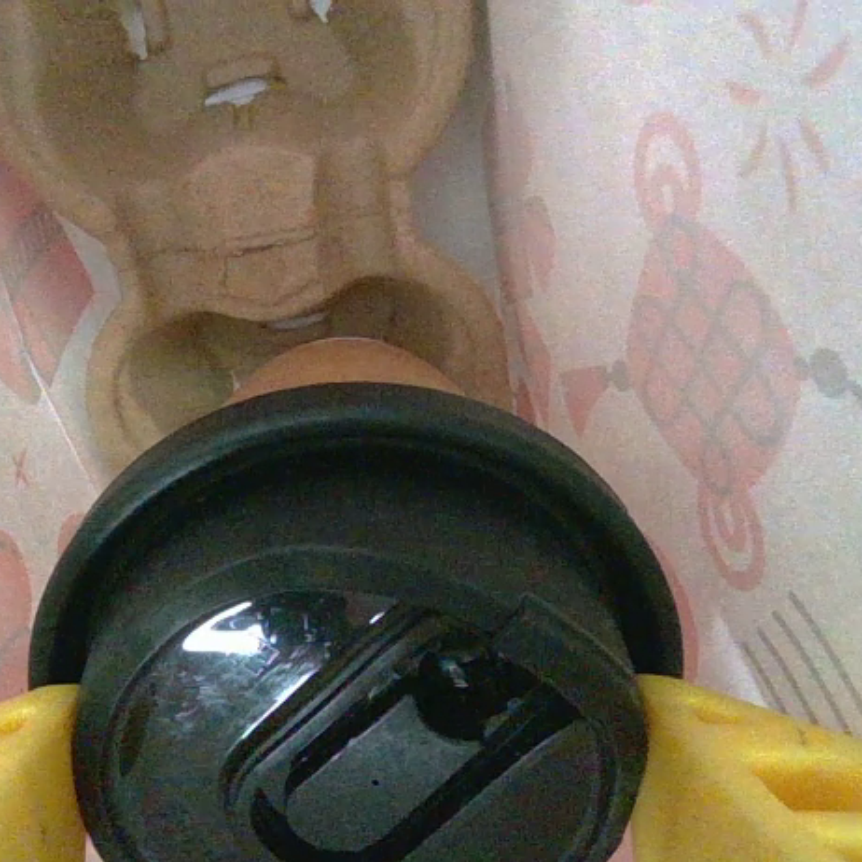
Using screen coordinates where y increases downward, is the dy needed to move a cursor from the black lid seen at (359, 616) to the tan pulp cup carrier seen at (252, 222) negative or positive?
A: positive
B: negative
B
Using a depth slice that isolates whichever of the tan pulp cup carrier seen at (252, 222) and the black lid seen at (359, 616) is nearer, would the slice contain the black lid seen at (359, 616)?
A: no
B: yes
B
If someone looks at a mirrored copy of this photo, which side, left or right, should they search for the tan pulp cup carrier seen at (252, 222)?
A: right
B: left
A
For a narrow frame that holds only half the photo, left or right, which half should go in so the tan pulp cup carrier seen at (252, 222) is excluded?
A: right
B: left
A
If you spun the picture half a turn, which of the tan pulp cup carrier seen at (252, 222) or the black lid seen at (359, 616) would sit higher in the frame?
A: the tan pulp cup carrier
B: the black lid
B
